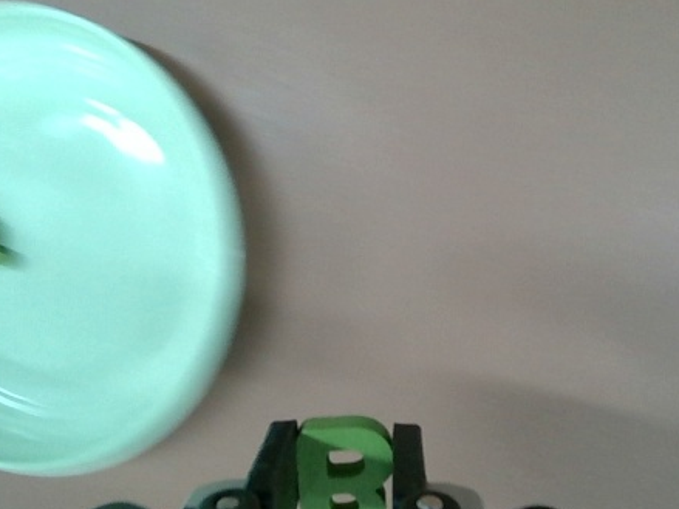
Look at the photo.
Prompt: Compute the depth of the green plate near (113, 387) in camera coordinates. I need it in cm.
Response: 27.7 cm

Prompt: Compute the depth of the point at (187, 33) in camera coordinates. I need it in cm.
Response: 26.2 cm

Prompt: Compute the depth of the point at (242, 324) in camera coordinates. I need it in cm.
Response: 26.9 cm

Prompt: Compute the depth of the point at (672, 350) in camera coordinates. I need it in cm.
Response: 23.2 cm

